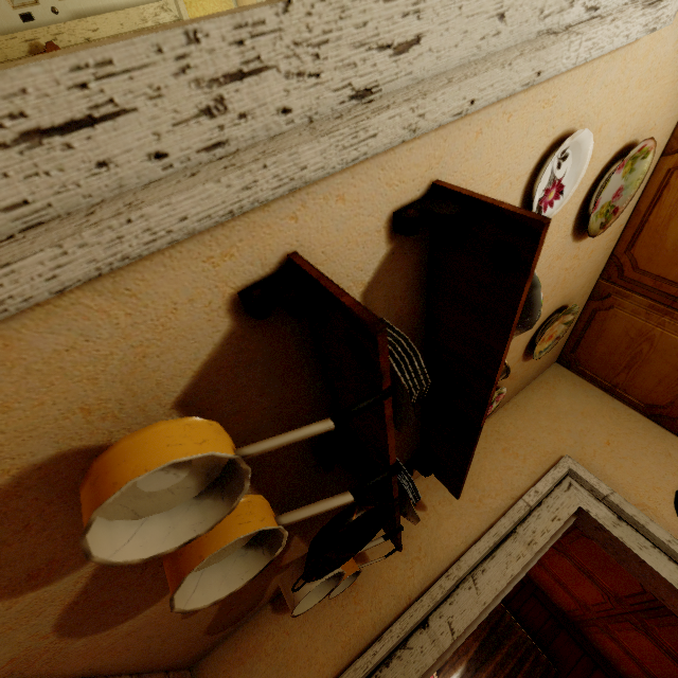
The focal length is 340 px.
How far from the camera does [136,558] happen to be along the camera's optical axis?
0.55 meters

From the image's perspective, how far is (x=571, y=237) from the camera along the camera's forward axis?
1433 millimetres

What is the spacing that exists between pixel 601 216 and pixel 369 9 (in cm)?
142

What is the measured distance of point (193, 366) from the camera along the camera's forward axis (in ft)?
2.28

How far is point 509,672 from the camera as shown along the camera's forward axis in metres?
4.34

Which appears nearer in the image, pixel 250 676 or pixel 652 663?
pixel 250 676

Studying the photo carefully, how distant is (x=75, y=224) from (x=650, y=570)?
2.63 metres

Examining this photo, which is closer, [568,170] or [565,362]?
[568,170]

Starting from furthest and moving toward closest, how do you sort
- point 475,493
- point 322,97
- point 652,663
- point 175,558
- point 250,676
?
point 652,663 > point 475,493 > point 250,676 > point 175,558 > point 322,97

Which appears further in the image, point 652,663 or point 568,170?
point 652,663

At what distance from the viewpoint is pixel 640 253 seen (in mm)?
1743

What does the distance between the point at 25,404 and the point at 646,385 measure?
2.83 m

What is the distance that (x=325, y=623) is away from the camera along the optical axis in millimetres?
1729

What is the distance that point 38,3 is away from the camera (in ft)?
9.68

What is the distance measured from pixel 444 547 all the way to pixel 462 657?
4138 millimetres

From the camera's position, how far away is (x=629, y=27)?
0.79 metres

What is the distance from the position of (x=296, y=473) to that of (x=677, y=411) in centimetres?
229

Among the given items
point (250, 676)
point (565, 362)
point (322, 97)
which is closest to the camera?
point (322, 97)

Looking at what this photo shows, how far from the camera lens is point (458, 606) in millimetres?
1693

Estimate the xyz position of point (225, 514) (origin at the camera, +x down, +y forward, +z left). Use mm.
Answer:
(326, 630, 212)

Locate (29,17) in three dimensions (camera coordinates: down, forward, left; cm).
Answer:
(-279, 295, 269)

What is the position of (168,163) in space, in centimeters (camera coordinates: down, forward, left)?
(-24, 47, 24)

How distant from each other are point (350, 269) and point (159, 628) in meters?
1.49
